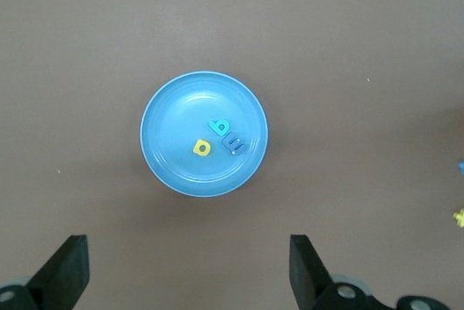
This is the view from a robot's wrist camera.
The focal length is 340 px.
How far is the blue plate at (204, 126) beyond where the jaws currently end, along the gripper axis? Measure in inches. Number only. 15.3
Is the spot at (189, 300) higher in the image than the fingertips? no
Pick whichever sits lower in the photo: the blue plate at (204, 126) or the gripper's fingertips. the gripper's fingertips
